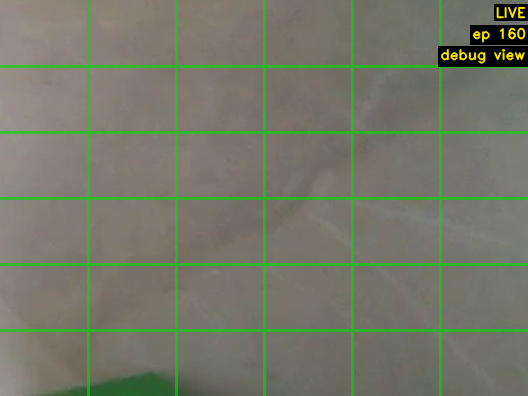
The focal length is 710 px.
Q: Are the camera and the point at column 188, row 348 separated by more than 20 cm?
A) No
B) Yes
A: A) No
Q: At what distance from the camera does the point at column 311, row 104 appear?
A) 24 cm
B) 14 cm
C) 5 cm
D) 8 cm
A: D) 8 cm
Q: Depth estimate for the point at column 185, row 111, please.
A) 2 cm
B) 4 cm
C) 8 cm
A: C) 8 cm
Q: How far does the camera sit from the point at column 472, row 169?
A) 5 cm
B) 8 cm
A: B) 8 cm
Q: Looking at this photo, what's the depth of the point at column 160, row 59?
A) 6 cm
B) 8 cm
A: B) 8 cm
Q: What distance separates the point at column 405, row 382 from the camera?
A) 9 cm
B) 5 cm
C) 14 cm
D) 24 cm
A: A) 9 cm
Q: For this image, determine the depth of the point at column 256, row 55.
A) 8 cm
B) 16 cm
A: A) 8 cm
